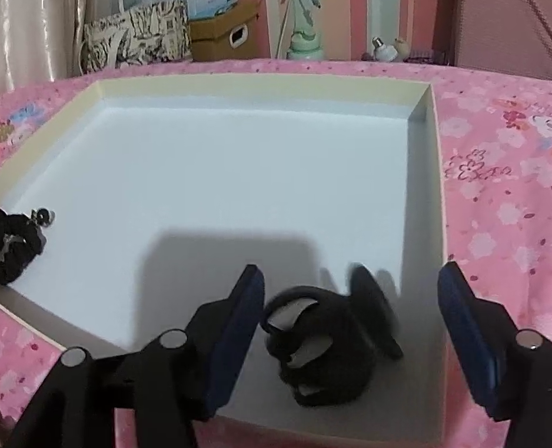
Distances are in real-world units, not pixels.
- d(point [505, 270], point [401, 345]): 6.6 cm
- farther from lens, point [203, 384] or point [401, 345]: point [401, 345]
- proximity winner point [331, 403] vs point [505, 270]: point [331, 403]
